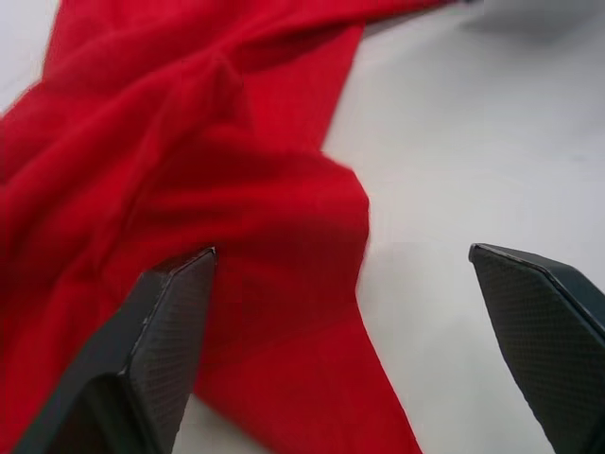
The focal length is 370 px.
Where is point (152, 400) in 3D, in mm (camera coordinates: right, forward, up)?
(-25, 61, -29)

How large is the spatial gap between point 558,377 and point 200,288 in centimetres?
7.4

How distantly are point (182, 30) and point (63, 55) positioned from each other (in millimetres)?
55

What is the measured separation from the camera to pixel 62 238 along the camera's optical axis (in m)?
0.111

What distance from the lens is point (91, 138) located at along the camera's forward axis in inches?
4.63

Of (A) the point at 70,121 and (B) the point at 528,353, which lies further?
(A) the point at 70,121

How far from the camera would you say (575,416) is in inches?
2.49

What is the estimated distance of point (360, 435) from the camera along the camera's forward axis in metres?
0.102

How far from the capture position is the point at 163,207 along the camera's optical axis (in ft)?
0.342

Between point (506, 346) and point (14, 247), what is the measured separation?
13.8 centimetres

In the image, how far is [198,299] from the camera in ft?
0.277

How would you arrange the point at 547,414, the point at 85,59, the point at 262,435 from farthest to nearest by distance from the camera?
the point at 85,59 > the point at 262,435 > the point at 547,414

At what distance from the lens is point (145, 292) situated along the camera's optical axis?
6.8 cm

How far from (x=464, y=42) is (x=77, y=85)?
0.201 m

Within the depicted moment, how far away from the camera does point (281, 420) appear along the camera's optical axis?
4.01 inches

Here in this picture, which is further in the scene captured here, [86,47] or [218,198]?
[86,47]

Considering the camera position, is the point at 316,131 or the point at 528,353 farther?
the point at 316,131

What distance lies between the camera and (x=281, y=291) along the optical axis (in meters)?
0.108

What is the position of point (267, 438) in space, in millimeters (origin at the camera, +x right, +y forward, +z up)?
(-10, 101, -58)

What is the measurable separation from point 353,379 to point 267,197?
5.9 centimetres

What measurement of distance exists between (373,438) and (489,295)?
5.0cm

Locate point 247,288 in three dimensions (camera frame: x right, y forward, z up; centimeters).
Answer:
(-1.6, 10.6, -1.8)

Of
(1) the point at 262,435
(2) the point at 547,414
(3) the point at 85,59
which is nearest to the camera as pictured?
(2) the point at 547,414
